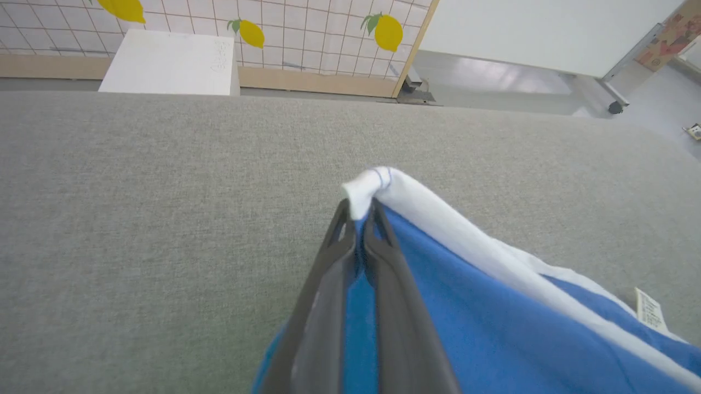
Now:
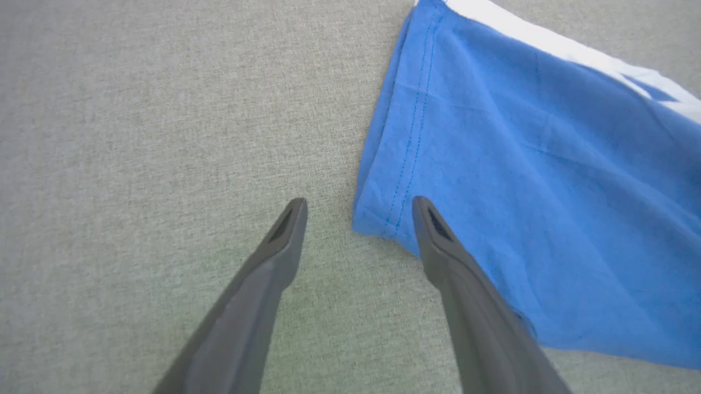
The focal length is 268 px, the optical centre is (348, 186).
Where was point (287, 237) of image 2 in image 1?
moved
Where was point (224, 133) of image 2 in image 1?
[99, 357]
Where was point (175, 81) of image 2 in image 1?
[56, 274]
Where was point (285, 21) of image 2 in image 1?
[212, 204]
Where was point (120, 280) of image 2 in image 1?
out of view
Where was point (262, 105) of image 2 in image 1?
[158, 315]
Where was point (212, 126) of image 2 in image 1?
[85, 344]
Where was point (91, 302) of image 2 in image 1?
out of view
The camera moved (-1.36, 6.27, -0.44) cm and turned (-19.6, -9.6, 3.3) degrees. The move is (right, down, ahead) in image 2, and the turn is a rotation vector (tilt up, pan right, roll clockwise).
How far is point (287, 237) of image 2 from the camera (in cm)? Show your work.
Same point in image 1: it moved, so can't triangulate
Depth by eye: about 8.4 cm
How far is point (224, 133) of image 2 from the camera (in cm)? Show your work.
Same point in image 1: (99, 357)
Lens distortion: too large to triangulate
Depth by eye: about 14.2 cm
